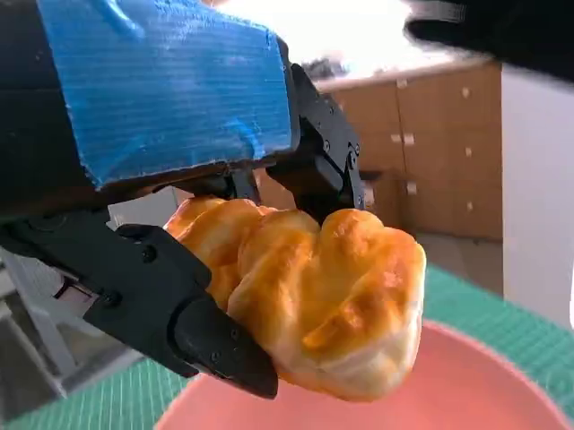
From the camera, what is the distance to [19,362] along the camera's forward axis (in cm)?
100.1

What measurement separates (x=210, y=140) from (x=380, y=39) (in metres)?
2.02

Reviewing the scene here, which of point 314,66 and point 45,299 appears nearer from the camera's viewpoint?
point 45,299

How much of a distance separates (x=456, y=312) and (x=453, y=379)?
151mm

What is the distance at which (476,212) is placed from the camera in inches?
60.57

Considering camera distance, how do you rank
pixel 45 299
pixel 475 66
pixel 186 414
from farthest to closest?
pixel 475 66 > pixel 45 299 > pixel 186 414

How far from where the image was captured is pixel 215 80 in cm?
6.9

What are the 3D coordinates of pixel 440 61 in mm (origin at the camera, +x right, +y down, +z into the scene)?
(635, -639, 1430)

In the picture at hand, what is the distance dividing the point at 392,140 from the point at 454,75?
402 mm

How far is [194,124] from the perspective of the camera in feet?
0.22

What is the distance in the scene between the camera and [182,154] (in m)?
0.07

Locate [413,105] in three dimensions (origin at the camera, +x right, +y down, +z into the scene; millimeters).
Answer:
(572, -504, 1576)

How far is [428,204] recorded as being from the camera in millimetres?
1701

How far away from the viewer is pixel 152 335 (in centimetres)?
8.1

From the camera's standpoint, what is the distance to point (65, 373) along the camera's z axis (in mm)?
861

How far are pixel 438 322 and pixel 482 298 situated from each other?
0.06 metres

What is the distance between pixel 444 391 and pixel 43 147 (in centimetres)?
24.5

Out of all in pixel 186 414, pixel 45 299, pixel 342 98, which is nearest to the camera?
pixel 186 414

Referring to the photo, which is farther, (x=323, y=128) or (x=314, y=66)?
(x=314, y=66)

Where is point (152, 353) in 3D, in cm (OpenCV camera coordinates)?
(-3.1, 3.2, 8.1)

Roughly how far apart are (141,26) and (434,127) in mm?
1665

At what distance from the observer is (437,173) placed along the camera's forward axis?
63.15 inches

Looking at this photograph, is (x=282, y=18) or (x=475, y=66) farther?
(x=282, y=18)
